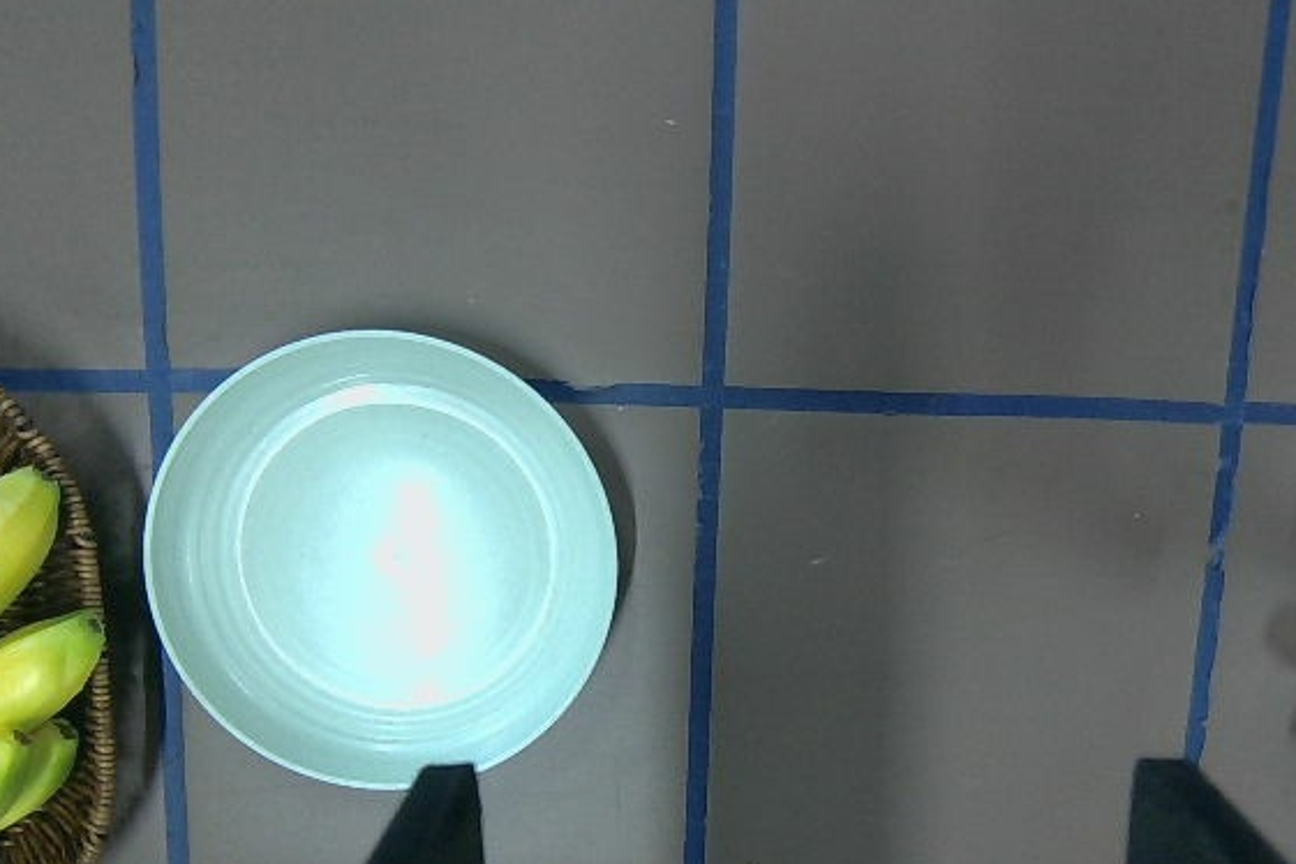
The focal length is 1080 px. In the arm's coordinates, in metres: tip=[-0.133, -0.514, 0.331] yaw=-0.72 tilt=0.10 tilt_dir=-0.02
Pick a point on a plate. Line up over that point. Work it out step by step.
Plate: at (380, 562)
Going straight down, the gripper lands at: (711, 509)
Gap right in the picture ≈ -0.146 m
Gap up in the picture ≈ -0.019 m
Picture right, in the arm's axes = (cos(yaw), sin(yaw)) = (cos(-0.72), sin(-0.72)) = (0.752, -0.659)
Picture up, in the arm's axes = (-sin(yaw), cos(yaw)) = (0.659, 0.752)
Move = gap right * picture right + gap up * picture up = -0.146 * (0.752, -0.659) + (-0.019) * (0.659, 0.752) = (-0.122, 0.082) m
New position = tip + move = (-0.133, -0.514) + (-0.122, 0.082) = (-0.255, -0.432) m
Length of the move = sqrt((-0.122)^2 + 0.082^2) = 0.147 m
Lined up before the move (within 0.02 m)? 0.147 >= 0.02, so no
